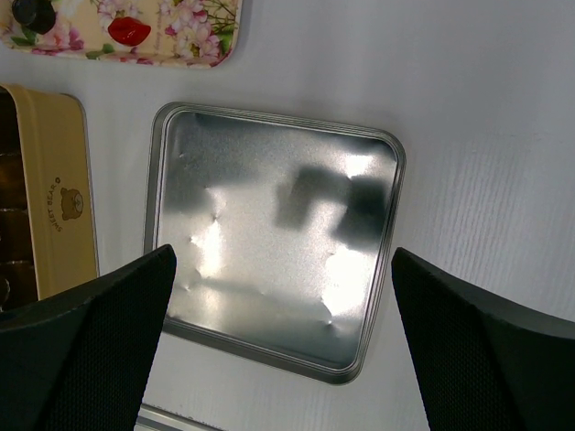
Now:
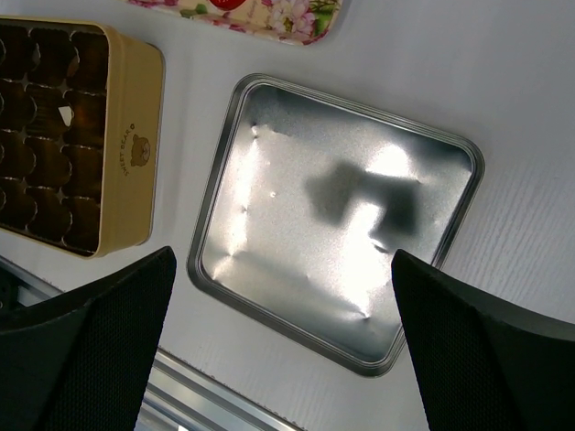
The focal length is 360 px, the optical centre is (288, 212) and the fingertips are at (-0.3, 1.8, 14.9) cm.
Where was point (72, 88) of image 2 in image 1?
out of view
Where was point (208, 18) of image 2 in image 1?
[114, 56]
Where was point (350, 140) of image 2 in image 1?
[277, 151]
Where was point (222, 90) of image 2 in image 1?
[142, 126]
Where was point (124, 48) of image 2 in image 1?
[33, 103]
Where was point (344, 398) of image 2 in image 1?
[323, 412]
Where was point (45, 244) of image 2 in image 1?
out of view
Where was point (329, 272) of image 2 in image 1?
[289, 283]
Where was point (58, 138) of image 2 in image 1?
out of view
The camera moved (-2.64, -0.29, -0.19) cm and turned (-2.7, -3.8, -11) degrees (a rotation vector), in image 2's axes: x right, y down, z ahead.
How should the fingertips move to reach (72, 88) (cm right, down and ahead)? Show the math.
Same point in image 1: out of view, so can't triangulate
Depth ≈ 27.9 cm
Right of the camera ≈ -17.0 cm
Down from the camera ≈ -9.8 cm
From the fingertips = (right, down, depth) − fingertips = (-17.0, -9.8, 27.9) − (-0.3, 1.8, 14.9) = (-16.7, -11.6, 13.0) cm
Between the fingers? no
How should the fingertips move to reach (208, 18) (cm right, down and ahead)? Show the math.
Same point in image 1: (114, 56)
Lens distortion: small
Without the rotation = (114, 56) rotated by (2.7, 3.8, 11) degrees = (173, 12)
Shift in x = 173 − 208 = -35 px
Pixels from centre = 173 − 288 = -115 px
Depth = (focal length × move right − pixels from centre × move ahead) / shift = (360 × (-2.64) − (-115) × (-0.19)) / (-35) = (-950.4 − 21.85) / (-35) = -972.25 / (-35) = 27.8 cm
Right of the camera ≈ -6.3 cm
Down from the camera ≈ -15.2 cm
From the fingertips = (right, down, depth) − fingertips = (-6.3, -15.2, 27.8) − (-0.3, 1.8, 14.9) = (-6.0, -17.0, 12.9) cm
Between the fingers? no
